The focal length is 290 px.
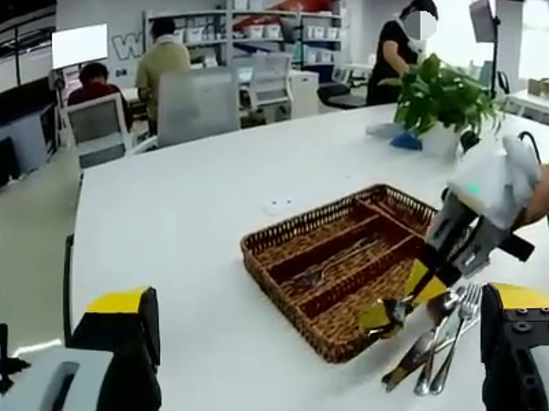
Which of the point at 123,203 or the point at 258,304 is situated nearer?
the point at 258,304

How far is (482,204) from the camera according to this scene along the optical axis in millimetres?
185

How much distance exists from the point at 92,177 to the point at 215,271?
65.9 centimetres

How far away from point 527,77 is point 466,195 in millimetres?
5643

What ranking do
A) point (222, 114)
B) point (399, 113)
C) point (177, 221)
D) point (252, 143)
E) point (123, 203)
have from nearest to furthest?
point (177, 221)
point (123, 203)
point (399, 113)
point (252, 143)
point (222, 114)

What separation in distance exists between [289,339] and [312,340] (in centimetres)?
3.7

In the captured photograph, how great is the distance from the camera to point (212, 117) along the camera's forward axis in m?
1.46

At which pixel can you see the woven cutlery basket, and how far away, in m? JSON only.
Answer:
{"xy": [344, 256], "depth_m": 0.484}

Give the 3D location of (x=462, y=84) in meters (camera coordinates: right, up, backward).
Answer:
(0.550, 0.345, -0.657)

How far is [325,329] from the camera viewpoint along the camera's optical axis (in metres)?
0.36

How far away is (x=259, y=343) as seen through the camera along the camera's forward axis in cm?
35.6

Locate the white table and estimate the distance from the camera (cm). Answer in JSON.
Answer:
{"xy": [186, 243], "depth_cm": 54.6}

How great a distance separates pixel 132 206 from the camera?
0.67 m

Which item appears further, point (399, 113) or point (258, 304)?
point (399, 113)

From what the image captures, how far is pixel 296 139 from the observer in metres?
1.05

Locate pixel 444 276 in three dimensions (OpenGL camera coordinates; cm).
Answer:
(17.4, -8.0, -25.8)

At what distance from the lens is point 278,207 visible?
2.116ft

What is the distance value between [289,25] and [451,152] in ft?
14.39

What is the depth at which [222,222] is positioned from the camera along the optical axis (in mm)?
604
